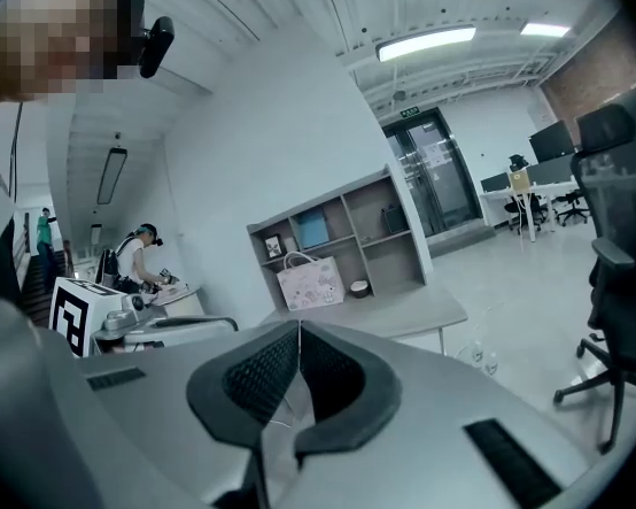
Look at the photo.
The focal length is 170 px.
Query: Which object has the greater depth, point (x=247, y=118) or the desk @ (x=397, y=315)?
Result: point (x=247, y=118)
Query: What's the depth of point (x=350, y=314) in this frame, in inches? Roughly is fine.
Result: 32
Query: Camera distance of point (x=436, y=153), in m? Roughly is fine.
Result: 2.61
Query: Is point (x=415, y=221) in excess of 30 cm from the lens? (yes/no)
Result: Yes
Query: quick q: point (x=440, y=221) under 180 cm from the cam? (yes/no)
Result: No
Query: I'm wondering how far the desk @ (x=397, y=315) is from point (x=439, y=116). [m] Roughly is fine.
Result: 3.91
